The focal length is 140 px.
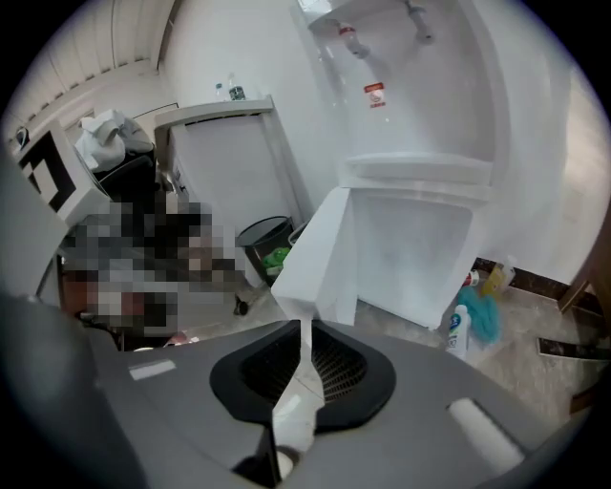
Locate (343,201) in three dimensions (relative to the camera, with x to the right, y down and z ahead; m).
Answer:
(0.060, -0.073, 0.225)

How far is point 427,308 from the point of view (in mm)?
312

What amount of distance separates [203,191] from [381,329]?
29.68 inches

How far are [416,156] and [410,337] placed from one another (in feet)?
1.469

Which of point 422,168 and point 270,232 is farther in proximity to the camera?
point 270,232

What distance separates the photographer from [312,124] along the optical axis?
46.7 centimetres

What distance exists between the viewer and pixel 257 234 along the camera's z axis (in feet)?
2.217

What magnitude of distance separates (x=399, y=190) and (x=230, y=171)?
23.04 inches

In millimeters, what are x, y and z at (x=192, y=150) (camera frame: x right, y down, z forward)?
(-394, -329, 366)

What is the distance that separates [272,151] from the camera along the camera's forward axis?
2.030 feet

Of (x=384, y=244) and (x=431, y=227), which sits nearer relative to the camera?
(x=431, y=227)

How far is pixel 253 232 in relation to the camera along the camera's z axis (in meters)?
0.656

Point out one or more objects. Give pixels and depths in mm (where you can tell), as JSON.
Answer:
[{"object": "open cabinet", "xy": [410, 258], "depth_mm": 285}, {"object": "door", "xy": [311, 258]}]

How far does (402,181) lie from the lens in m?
0.190

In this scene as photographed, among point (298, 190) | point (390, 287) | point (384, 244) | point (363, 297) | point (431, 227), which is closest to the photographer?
point (431, 227)

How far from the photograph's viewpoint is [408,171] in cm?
17.0

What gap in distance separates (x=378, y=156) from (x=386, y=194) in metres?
0.069

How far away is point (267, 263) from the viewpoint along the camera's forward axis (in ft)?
2.013
